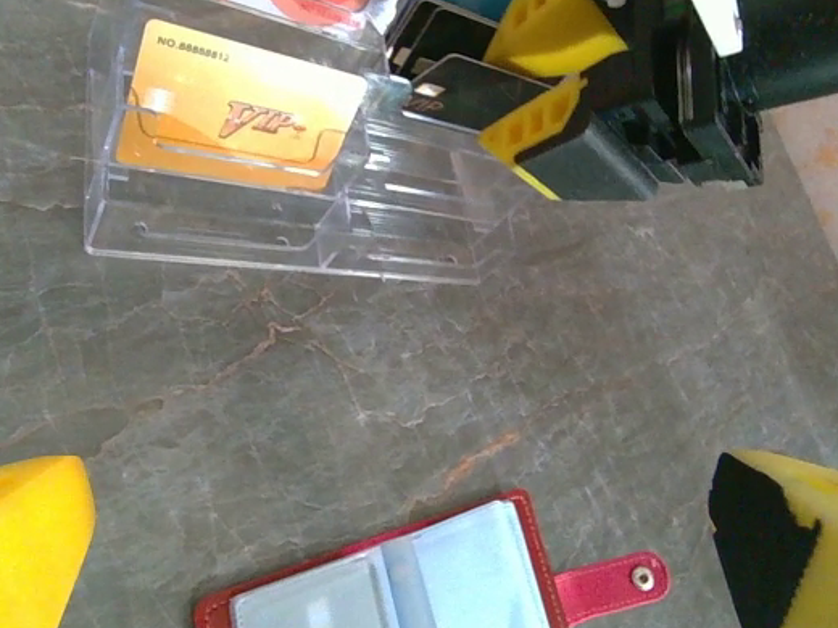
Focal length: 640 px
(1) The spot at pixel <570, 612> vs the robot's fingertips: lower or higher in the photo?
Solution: lower
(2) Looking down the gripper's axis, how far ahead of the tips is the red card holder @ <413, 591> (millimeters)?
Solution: 92 mm
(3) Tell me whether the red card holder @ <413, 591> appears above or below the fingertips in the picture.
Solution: below
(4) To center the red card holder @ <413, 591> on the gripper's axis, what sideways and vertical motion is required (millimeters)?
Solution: 7 mm to the right and 151 mm down
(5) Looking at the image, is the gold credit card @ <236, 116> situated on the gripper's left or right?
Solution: left
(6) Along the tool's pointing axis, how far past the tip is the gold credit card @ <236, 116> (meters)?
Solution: 0.161 m
